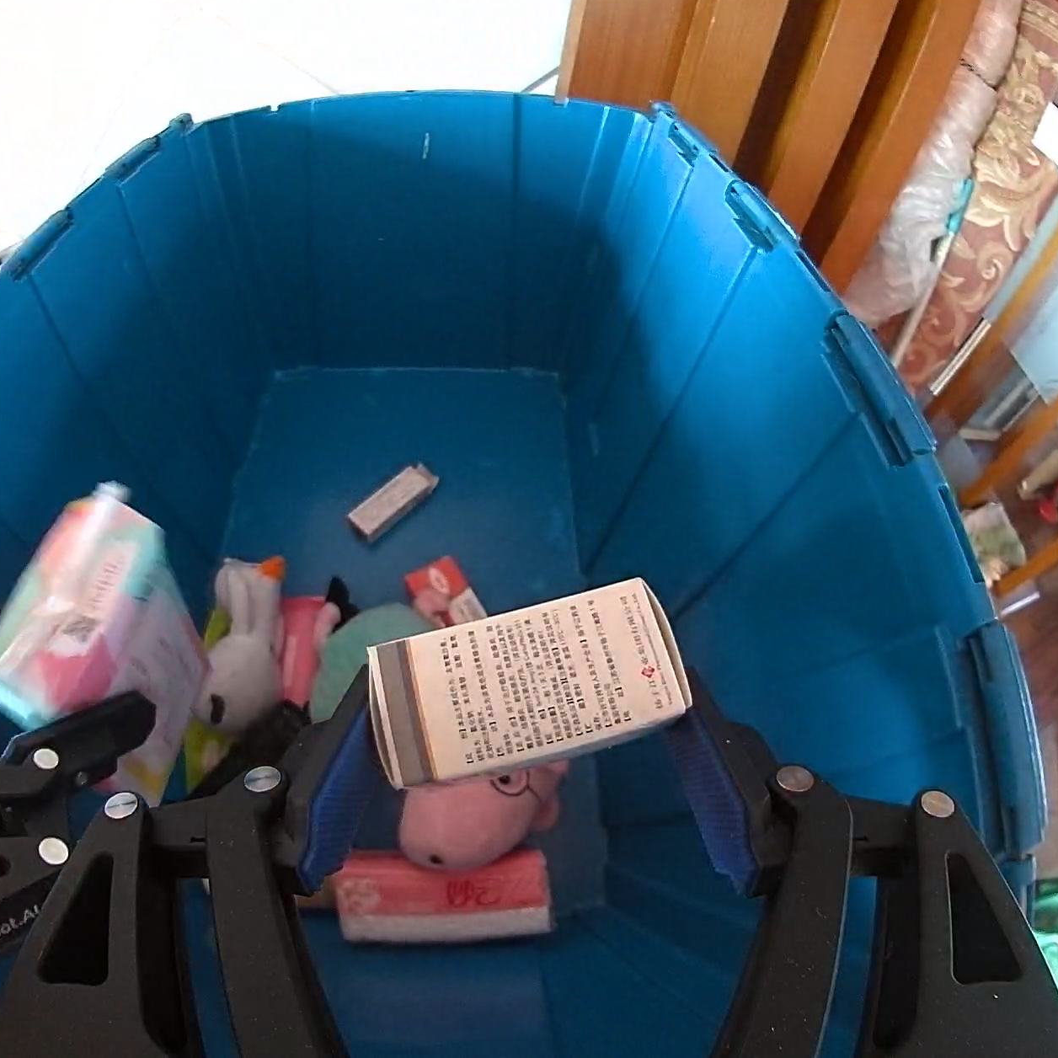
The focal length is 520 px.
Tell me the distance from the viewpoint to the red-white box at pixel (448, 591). 37.4 cm
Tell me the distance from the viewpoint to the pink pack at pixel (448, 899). 22.0 cm
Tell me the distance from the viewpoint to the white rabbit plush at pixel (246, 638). 30.0 cm
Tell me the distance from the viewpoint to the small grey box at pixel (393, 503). 41.5 cm
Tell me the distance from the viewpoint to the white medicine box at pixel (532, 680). 9.5 cm
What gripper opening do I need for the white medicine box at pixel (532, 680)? 3.0 cm
